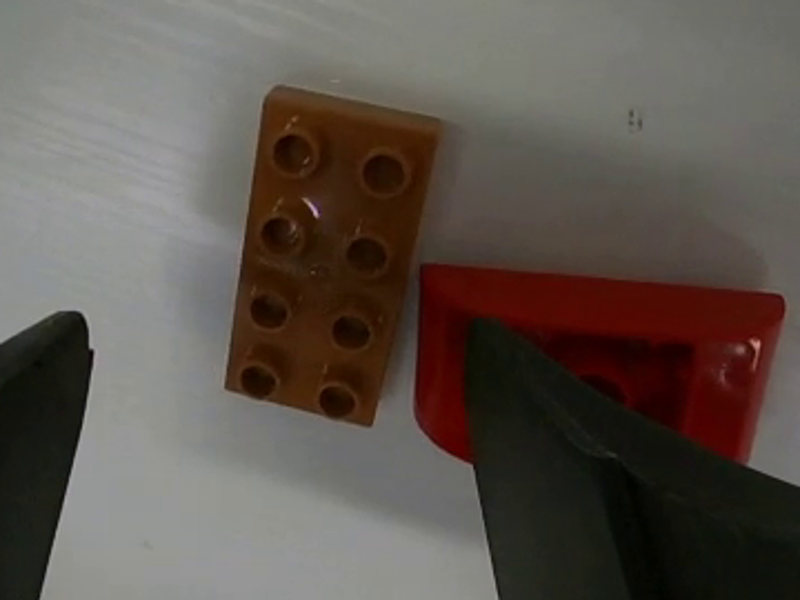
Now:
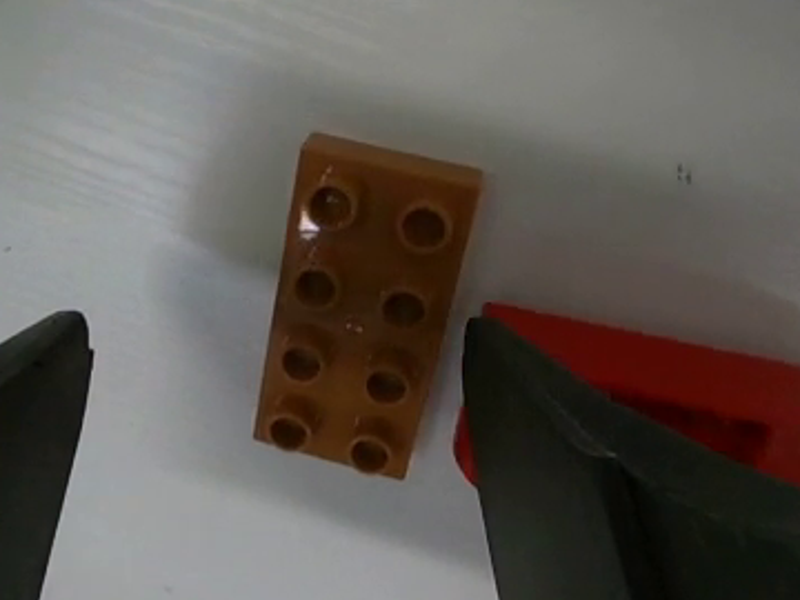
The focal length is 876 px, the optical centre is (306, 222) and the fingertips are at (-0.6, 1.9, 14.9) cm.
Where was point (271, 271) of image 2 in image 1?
[238, 221]
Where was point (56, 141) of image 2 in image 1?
[31, 103]
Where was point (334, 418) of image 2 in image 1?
[302, 366]
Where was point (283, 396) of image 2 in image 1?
[252, 345]
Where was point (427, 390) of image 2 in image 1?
[392, 337]
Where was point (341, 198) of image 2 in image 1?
[304, 147]
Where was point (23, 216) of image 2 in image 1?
[2, 180]
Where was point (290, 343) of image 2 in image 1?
[257, 291]
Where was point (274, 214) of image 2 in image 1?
[242, 167]
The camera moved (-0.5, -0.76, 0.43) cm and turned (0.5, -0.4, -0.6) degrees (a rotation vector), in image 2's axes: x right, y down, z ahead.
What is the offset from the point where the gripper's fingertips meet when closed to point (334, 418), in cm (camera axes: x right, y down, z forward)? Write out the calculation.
In image 1: (302, 366)
Lens distortion: small
Without the rotation = (302, 366) rotated by (-0.5, 0.4, 0.6) degrees = (307, 374)
Shift in y = 374 - 418 = -44 px
Pixels from centre = 374 - 222 = 152 px
Depth = (focal length * move down - pixels from centre * move ahead) / shift = (876 * (-0.76) - 152 * 0.43) / (-44) = (-665.76 - 65.36) / (-44) = -731.12 / (-44) = 16.6 cm
Right of the camera = (x - centre x) * depth / focal length = (334 - 306) * 16.6 / 876 = 0.5 cm
Down from the camera = (y - centre y) * depth / focal length = (418 - 222) * 16.6 / 876 = 3.7 cm
Offset = (right, down, depth) - fingertips = (0.5, 3.7, 16.6) - (-0.6, 1.9, 14.9) = (1.1, 1.8, 1.7) cm
Between the fingers? no
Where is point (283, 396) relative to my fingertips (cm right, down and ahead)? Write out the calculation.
In image 1: (252, 345)
Lens distortion: small
Without the rotation = (252, 345) rotated by (-0.5, 0.4, 0.6) degrees = (257, 352)
Shift in y = 352 - 396 = -44 px
Pixels from centre = 352 - 222 = 130 px
Depth = (focal length * move down - pixels from centre * move ahead) / shift = (876 * (-0.76) - 130 * 0.43) / (-44) = (-665.76 - 55.9) / (-44) = -721.66 / (-44) = 16.4 cm
Right of the camera = (x - centre x) * depth / focal length = (283 - 306) * 16.4 / 876 = -0.4 cm
Down from the camera = (y - centre y) * depth / focal length = (396 - 222) * 16.4 / 876 = 3.3 cm
Offset = (right, down, depth) - fingertips = (-0.4, 3.3, 16.4) - (-0.6, 1.9, 14.9) = (0.2, 1.4, 1.5) cm
Between the fingers? no
